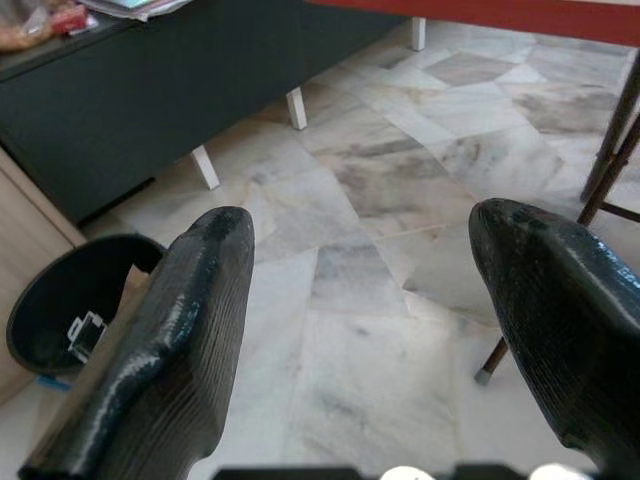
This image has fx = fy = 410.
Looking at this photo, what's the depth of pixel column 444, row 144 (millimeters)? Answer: The depth is 1235 millimeters.
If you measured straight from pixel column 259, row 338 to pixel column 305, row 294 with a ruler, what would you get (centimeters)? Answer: About 14.6 centimeters apart.
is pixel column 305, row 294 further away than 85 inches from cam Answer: No.
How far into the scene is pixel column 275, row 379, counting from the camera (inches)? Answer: Estimated at 32.8 inches.
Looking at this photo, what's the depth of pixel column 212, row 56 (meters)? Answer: It's roughly 0.939 meters from the lens.
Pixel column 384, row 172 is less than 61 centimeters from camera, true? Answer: No.
